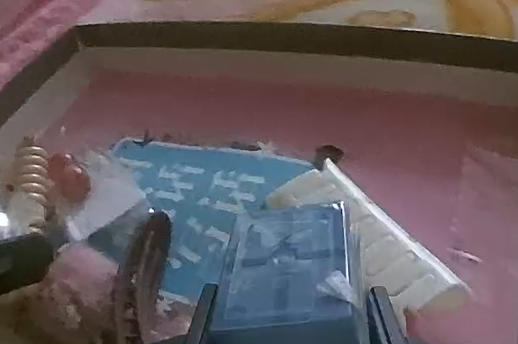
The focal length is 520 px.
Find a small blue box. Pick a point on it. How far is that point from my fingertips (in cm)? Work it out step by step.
Where the fingertips would meet: at (297, 317), depth: about 12.9 cm
Small blue box: at (282, 314), depth: about 9.7 cm
Forward = object depth - fingertip depth = 9.7 - 12.9 = -3.2 cm
Right of the fingertips: about -0.3 cm
Down from the fingertips: about -1.0 cm
Total distance = sqrt(forward^2 + right^2 + down^2) = sqrt((-3.2)^2 + (-0.3)^2 + (-1.0)^2) = 3.4 cm
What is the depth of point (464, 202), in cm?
20.8
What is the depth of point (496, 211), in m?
0.202
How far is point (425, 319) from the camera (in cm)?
17.2
